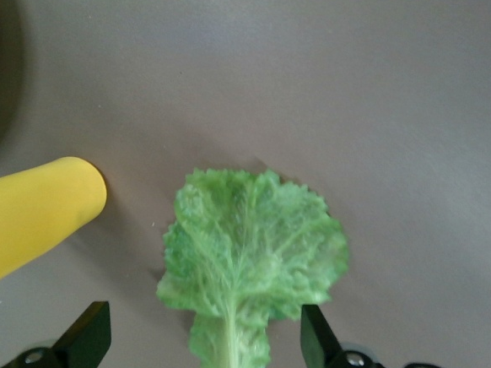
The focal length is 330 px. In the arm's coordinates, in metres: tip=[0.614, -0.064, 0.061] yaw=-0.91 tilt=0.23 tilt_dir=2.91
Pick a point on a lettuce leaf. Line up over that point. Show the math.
Lettuce leaf: at (256, 249)
Going straight down, the gripper lands at: (223, 271)
Gap right in the image ≈ 0.020 m
Gap up in the image ≈ 0.015 m
Image right, in the arm's axes = (cos(yaw), sin(yaw)) = (cos(-0.91), sin(-0.91)) = (0.614, -0.790)
Image up, in the arm's axes = (-sin(yaw), cos(yaw)) = (0.790, 0.614)
Move = gap right · image right + gap up · image up = 0.020 · (0.614, -0.790) + 0.015 · (0.790, 0.614) = (0.024, -0.007) m
Goal = tip + move = (0.614, -0.064) + (0.024, -0.007) = (0.638, -0.071) m
Length of the move = √(0.024² + (-0.007)²) = 0.025 m
Lined up before the move (within 0.02 m)? 0.025 ≥ 0.02, so no
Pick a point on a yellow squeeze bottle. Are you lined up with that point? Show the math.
Yellow squeeze bottle: at (14, 216)
Going straight down, the gripper lands at: (223, 271)
Gap right in the image ≈ -0.092 m
Gap up in the image ≈ 0.048 m
Image right, in the arm's axes = (cos(yaw), sin(yaw)) = (cos(-0.91), sin(-0.91)) = (0.614, -0.790)
Image up, in the arm's axes = (-sin(yaw), cos(yaw)) = (0.790, 0.614)
Move = gap right · image right + gap up · image up = -0.092 · (0.614, -0.790) + 0.048 · (0.790, 0.614) = (-0.019, 0.102) m
Goal = tip + move = (0.614, -0.064) + (-0.019, 0.102) = (0.595, 0.038) m
Length of the move = √((-0.019)² + 0.102²) = 0.104 m
Lined up (within 0.02 m)? 0.104 ≥ 0.02, so no
